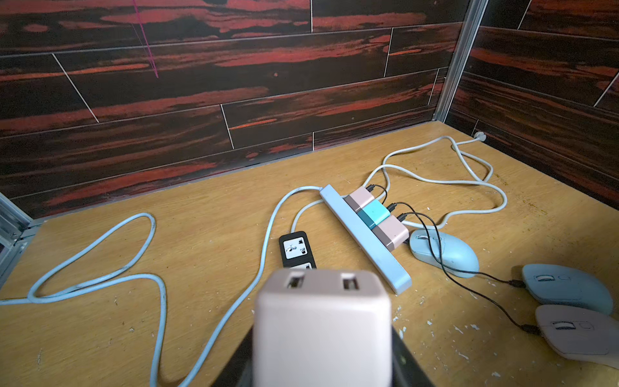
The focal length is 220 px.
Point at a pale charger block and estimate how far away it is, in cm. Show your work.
Pixel: (321, 321)
Opposite edges: (253, 327), (391, 327)
Size in the image = 391 − 253 = 138 px
Physical size ≈ 4.1 cm
Distance = focal length × physical size / size in the image = 220 × 4.1 / 138 = 6.5 cm
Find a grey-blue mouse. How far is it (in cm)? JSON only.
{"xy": [566, 288], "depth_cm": 30.2}
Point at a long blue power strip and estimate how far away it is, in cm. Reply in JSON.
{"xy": [365, 240], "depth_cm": 34.4}
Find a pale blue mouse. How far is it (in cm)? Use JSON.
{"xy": [445, 251], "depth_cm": 34.3}
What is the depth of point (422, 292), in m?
0.330
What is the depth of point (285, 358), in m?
0.063
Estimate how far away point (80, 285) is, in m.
0.322
